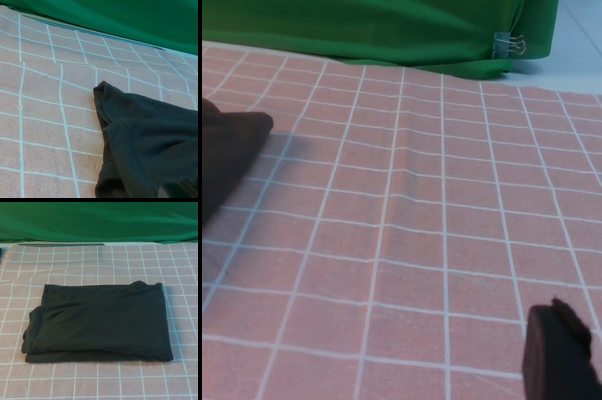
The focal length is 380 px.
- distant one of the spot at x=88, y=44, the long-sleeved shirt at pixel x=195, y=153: spot at x=88, y=44
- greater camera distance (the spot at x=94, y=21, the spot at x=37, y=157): spot at x=94, y=21
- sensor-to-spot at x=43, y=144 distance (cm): 36.4
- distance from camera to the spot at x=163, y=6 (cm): 68.7
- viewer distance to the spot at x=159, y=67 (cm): 62.2
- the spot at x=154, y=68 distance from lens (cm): 61.1
